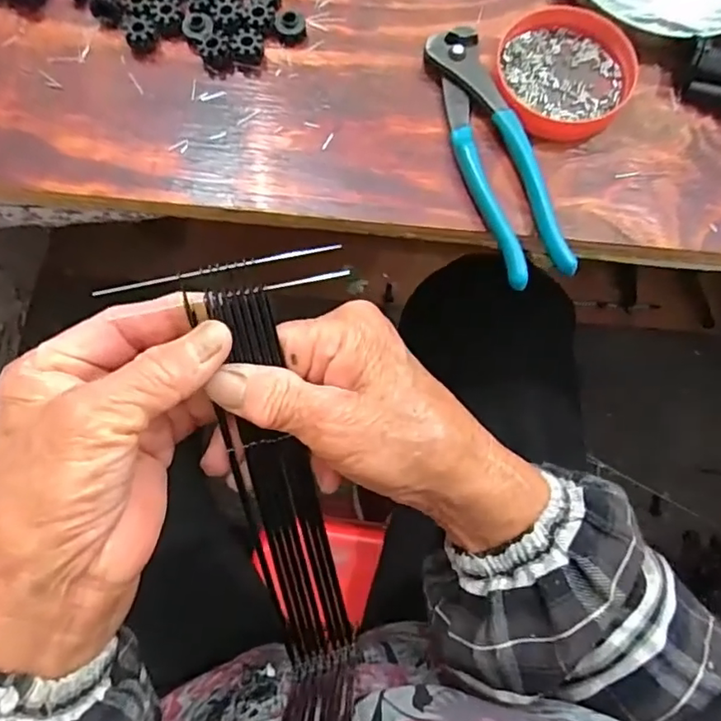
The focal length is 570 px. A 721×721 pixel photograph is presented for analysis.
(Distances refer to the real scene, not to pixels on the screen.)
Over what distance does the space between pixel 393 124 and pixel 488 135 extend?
57 millimetres

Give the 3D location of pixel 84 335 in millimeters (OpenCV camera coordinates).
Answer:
(-108, -10, 223)

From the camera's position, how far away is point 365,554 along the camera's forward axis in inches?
20.99

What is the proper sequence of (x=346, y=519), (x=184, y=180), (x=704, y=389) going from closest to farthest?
(x=184, y=180)
(x=346, y=519)
(x=704, y=389)

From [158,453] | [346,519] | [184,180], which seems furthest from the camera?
[346,519]

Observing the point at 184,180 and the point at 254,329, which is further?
the point at 184,180

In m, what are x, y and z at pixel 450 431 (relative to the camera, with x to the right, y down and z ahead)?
(0.035, 0.028, 0.223)

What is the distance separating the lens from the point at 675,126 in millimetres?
341

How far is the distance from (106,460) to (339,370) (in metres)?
0.09

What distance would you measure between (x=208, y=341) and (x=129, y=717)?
0.487 ft

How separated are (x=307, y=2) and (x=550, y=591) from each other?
1.181ft

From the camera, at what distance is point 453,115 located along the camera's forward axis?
335mm

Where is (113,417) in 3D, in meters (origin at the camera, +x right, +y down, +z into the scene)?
(-0.085, 0.019, 0.195)

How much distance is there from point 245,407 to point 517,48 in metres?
0.28

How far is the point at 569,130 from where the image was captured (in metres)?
0.34

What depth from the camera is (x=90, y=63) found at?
34.7 centimetres

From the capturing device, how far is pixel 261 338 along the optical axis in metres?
0.24

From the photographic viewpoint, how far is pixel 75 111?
1.107 ft

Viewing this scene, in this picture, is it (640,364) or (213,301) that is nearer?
(213,301)

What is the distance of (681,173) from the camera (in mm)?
335

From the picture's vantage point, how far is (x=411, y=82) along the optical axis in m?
0.35

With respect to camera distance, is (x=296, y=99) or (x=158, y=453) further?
(x=296, y=99)
